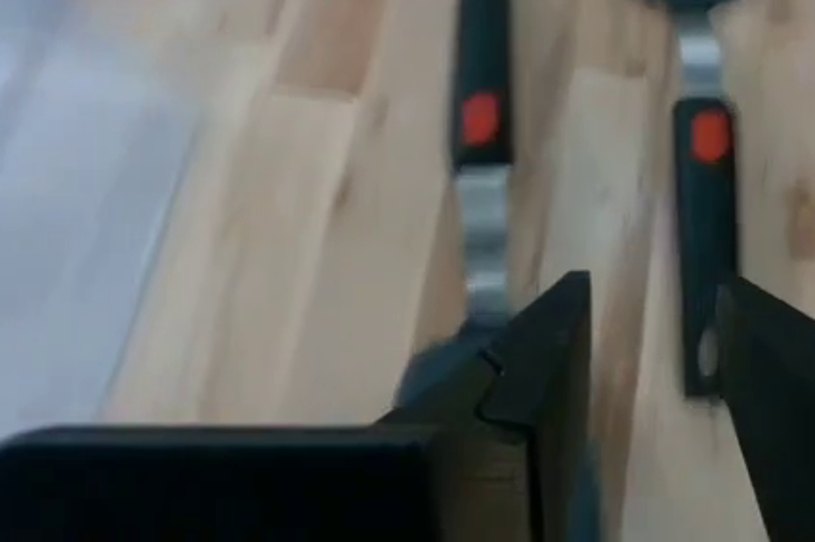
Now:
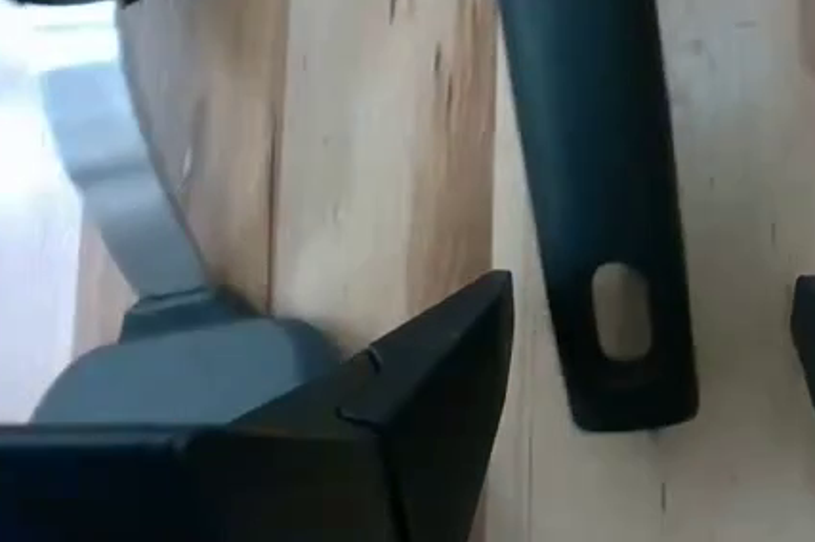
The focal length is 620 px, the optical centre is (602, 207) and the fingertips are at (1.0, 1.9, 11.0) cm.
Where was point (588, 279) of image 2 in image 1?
[699, 336]
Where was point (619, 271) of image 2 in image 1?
[710, 333]
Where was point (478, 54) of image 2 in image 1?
[645, 222]
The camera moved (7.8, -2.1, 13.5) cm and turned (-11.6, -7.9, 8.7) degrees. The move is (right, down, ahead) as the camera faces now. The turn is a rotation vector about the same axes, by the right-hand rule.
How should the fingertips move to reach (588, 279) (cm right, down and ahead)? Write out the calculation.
In image 1: (699, 336)
Lens distortion: small
Corrected for the turn = (699, 336) rotated by (11.6, 7.9, -8.7) degrees = (796, 188)
Shift in x = 796 - 588 = 208 px
Pixels from centre = 796 - 602 = 194 px
Depth = (focal length * move right - pixels from centre * move ahead) / shift = (620 * 7.8 - 194 * 13.5) / 208 = (4836 - 2619) / 208 = 2217 / 208 = 10.7 cm
Right of the camera = (x - centre x) * depth / focal length = (588 - 602) * 10.7 / 620 = -0.2 cm
Down from the camera = (y - centre y) * depth / focal length = (279 - 207) * 10.7 / 620 = 1.2 cm
From the fingertips = (right, down, depth) - fingertips = (-0.2, 1.2, 10.7) - (1.0, 1.9, 11.0) = (-1.2, -0.7, -0.3) cm
Between the fingers? yes
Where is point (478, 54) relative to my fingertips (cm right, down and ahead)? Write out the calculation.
In image 1: (645, 222)
Lens distortion: small
Corrected for the turn = (645, 222) rotated by (11.6, 7.9, -8.7) degrees = (726, 81)
Shift in x = 726 - 478 = 248 px
Pixels from centre = 726 - 602 = 124 px
Depth = (focal length * move right - pixels from centre * move ahead) / shift = (620 * 7.8 - 124 * 13.5) / 248 = (4836 - 1674) / 248 = 3162 / 248 = 12.8 cm
Right of the camera = (x - centre x) * depth / focal length = (478 - 602) * 12.8 / 620 = -2.6 cm
Down from the camera = (y - centre y) * depth / focal length = (54 - 207) * 12.8 / 620 = -3.2 cm
From the fingertips = (right, down, depth) - fingertips = (-2.6, -3.2, 12.8) - (1.0, 1.9, 11.0) = (-3.6, -5.1, 1.8) cm
Between the fingers? no
